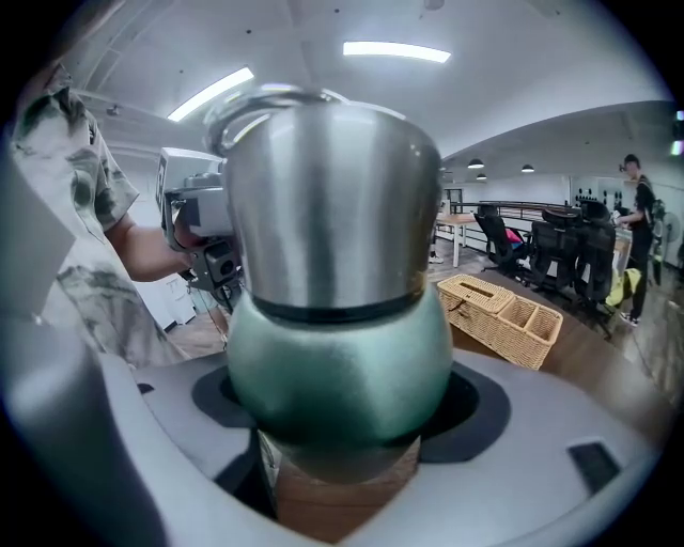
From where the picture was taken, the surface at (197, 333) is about seventy-four inches away.
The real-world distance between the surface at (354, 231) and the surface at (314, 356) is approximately three inches.
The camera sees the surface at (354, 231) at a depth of three inches.
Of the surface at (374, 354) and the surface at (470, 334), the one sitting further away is the surface at (470, 334).
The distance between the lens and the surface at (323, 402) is three inches.
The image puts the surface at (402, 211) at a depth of three inches.
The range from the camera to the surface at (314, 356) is three inches.
